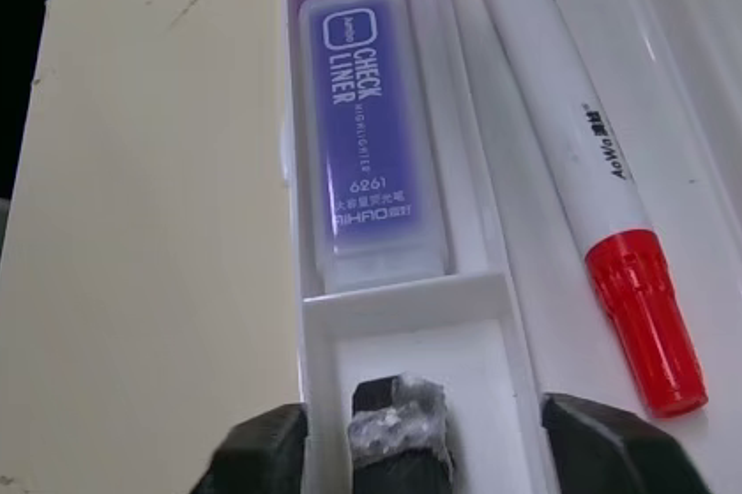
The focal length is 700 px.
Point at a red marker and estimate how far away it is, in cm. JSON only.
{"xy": [582, 152], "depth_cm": 14.2}
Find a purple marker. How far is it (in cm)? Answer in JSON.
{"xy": [373, 131], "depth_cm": 14.3}
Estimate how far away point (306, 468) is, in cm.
12.4
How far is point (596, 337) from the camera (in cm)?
13.6
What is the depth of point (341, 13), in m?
0.158
